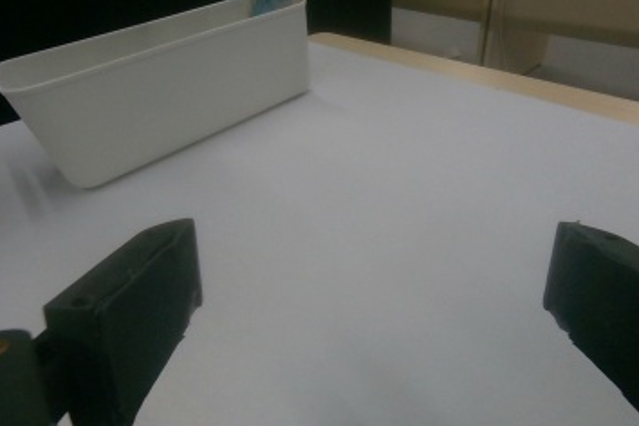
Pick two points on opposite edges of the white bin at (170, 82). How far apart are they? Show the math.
Physical span ≈ 25.8 cm
Edges: (28, 129), (307, 53)
Apparent span = √((307 − 28)² + (129 − 53)²) = 289 px
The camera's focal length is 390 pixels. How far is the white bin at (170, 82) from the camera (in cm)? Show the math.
Depth = focal length × physical span ÷ apparent span = 390 × 25.8 ÷ 289 = 34.8 cm
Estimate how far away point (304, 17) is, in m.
0.396
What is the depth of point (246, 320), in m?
0.222
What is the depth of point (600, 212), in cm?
26.1
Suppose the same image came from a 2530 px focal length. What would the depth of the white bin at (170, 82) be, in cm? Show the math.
Depth = focal length × physical span ÷ apparent span = 2530 × 25.8 ÷ 289 = 225.9 cm
